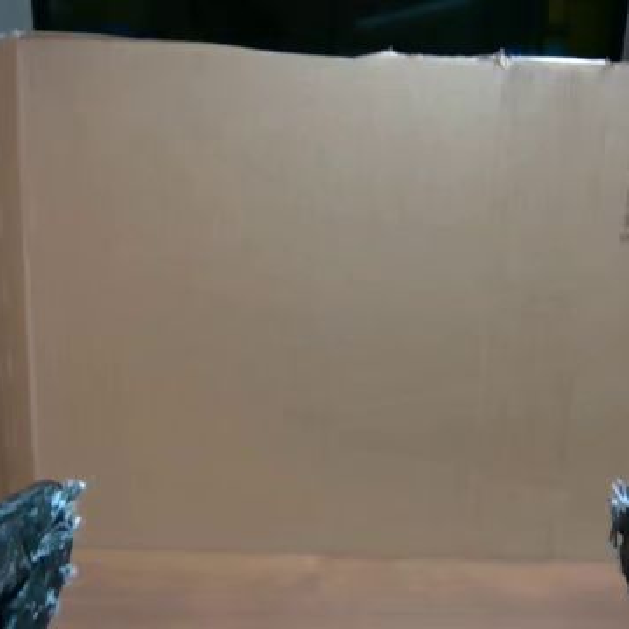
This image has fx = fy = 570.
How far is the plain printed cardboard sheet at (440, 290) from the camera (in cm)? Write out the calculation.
Physical size ≈ 73.5 cm
Opposite edges: (432, 554), (447, 60)
Apparent size = √((447 − 432)² + (554 − 60)²) = 494 px
Depth = focal length × physical size ÷ apparent size = 570 × 73.5 ÷ 494 = 84.8 cm
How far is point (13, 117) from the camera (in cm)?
77.2
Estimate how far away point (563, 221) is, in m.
0.798
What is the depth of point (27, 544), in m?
0.082
